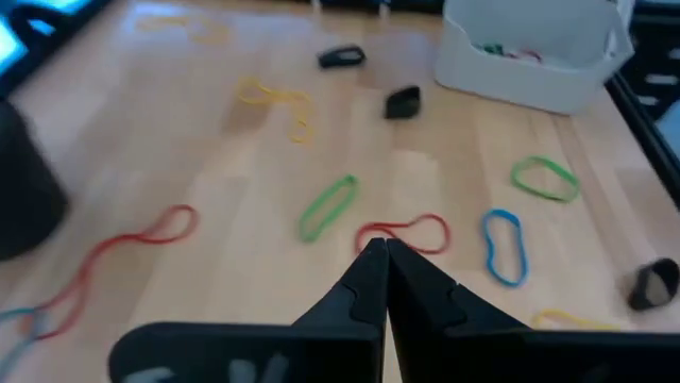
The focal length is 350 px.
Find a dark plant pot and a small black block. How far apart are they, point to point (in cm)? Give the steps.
Dark plant pot: at (34, 202), depth ≈ 25.8 cm
Small black block: at (402, 102), depth ≈ 37.9 cm
Offset across the image ≈ 31.8 cm
Depth offset = 37.9 - 25.8 = 12.1 cm
Straight-line distance = sqrt(offset across the image^2 + depth offset^2) = sqrt(31.8^2 + 12.1^2) = 34.0 cm
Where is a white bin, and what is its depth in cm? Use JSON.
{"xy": [570, 30], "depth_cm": 44.7}
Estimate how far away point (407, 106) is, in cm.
38.1
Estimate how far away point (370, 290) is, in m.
0.07
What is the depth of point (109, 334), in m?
0.24
